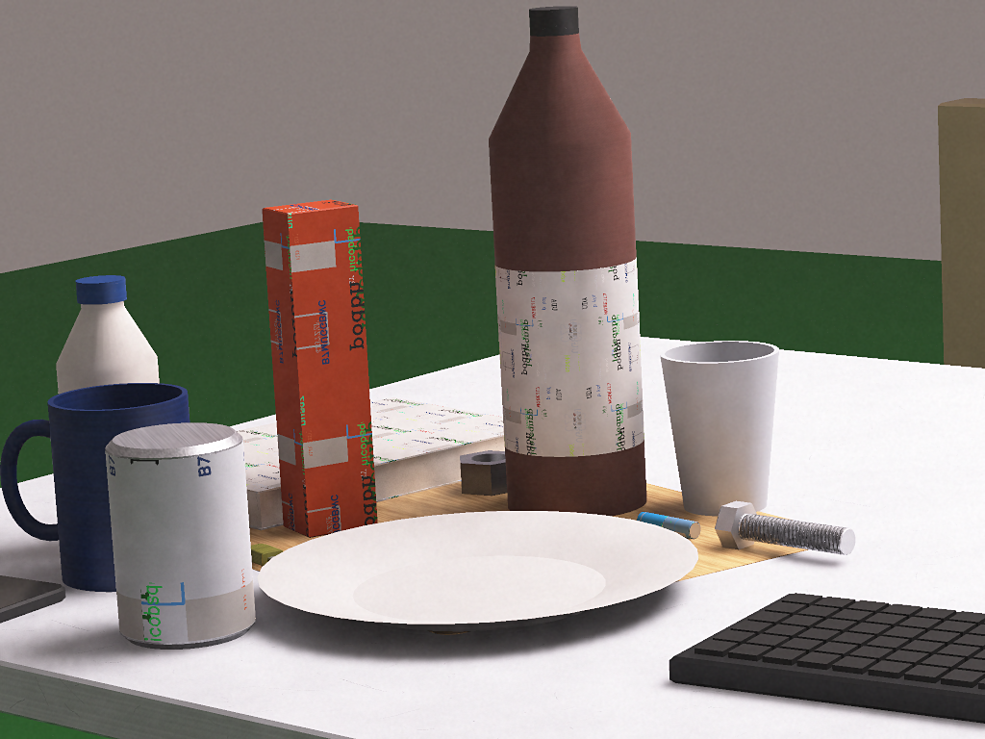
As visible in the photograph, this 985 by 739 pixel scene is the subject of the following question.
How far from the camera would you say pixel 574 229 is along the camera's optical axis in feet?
5.824

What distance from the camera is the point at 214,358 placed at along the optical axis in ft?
19.687

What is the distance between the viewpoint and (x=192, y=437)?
1.576m

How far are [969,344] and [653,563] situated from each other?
9.062 feet

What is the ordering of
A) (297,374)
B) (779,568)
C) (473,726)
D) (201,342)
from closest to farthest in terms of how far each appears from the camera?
(473,726), (779,568), (297,374), (201,342)

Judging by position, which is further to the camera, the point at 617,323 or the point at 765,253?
the point at 765,253

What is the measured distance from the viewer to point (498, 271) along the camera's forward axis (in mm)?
1810

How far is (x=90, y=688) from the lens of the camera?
4.988 ft

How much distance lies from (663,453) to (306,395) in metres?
0.305

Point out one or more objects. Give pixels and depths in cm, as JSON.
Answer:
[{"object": "plug", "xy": [264, 553], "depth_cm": 173.3}, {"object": "bolt", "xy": [753, 528], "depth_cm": 170.5}]

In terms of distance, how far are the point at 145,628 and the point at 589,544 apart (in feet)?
0.918

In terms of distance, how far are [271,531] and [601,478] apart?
20.7cm

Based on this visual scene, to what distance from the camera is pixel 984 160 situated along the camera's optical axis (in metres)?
4.263

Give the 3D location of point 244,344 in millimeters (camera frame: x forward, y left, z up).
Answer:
(6138, 518, 51)

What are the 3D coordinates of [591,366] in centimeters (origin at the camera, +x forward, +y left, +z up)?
(179.2, -6.0, 0.2)

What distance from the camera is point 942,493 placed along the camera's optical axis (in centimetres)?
182.9

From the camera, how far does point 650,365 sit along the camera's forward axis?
2298 millimetres

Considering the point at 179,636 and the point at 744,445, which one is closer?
the point at 179,636
